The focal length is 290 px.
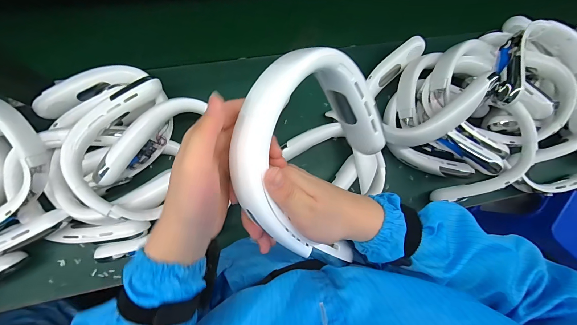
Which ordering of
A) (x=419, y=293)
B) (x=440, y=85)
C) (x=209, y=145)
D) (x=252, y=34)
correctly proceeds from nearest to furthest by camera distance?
(x=209, y=145), (x=419, y=293), (x=440, y=85), (x=252, y=34)

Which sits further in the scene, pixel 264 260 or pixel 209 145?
pixel 264 260

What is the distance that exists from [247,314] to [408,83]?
509mm

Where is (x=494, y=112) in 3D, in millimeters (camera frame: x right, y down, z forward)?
(448, -109, 629)

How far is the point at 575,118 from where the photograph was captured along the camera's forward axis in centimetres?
56.2

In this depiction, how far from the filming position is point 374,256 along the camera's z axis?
0.911 feet

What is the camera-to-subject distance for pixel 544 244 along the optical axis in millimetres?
1096

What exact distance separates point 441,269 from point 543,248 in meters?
1.22

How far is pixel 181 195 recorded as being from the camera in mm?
207

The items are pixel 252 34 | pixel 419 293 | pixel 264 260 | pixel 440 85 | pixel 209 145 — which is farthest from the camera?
pixel 252 34

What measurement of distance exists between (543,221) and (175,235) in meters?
1.37

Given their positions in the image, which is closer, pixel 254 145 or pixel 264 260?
pixel 254 145

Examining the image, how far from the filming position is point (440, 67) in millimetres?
543

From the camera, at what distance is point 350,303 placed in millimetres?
265

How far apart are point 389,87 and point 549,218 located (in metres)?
0.94

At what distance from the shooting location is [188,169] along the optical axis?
0.667 feet

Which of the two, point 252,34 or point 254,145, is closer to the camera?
point 254,145

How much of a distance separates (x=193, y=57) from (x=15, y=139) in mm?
429

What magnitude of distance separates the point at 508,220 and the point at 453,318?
1.33 metres

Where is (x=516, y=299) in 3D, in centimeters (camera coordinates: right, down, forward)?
(20.4, 12.2, 25.8)

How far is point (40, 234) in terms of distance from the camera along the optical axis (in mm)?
441

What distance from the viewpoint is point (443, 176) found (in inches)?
24.22

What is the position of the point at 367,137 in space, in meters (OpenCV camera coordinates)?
(0.098, -0.031, 0.359)
